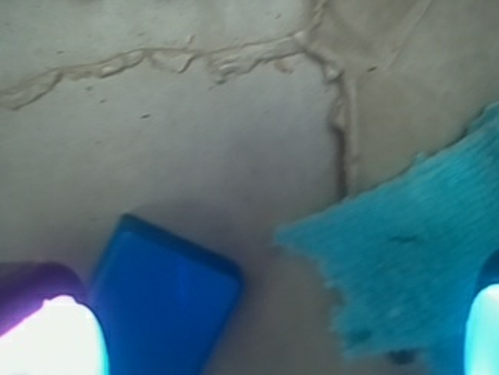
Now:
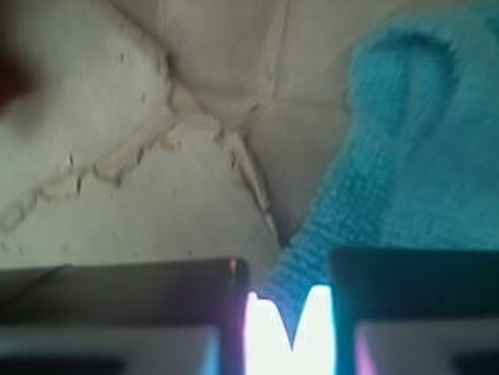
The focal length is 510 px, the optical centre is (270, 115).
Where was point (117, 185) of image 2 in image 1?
[220, 81]
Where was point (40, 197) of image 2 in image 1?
[147, 59]
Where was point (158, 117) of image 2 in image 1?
[289, 39]
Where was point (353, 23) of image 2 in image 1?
[480, 37]
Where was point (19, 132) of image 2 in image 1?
out of view
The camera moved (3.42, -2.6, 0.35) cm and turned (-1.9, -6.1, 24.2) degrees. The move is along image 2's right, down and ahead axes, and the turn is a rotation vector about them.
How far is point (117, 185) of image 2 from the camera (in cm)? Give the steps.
Same point in image 1: (220, 81)
Lens distortion: small
Without the rotation = (220, 81) rotated by (1.9, 6.1, -24.2) degrees = (260, 77)
Parallax in x = 260 - 117 = 143 px
Pixels from centre = 260 - 270 = -10 px
Depth = (focal length · move right - pixels from centre · move ahead) / parallax = (510 · 3.42 - (-10) · 0.35) / 143 = (1744.2 - (-3.5)) / 143 = 1747.7 / 143 = 12.2 cm
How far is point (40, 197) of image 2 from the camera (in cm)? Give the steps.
Same point in image 1: (147, 59)
Lens distortion: small
Without the rotation = (147, 59) rotated by (1.9, 6.1, -24.2) degrees = (186, 87)
Parallax in x = 186 - 40 = 146 px
Pixels from centre = 186 - 270 = -84 px
Depth = (focal length · move right - pixels from centre · move ahead) / parallax = (510 · 3.42 - (-84) · 0.35) / 146 = (1744.2 - (-29.4)) / 146 = 1773.6 / 146 = 12.1 cm
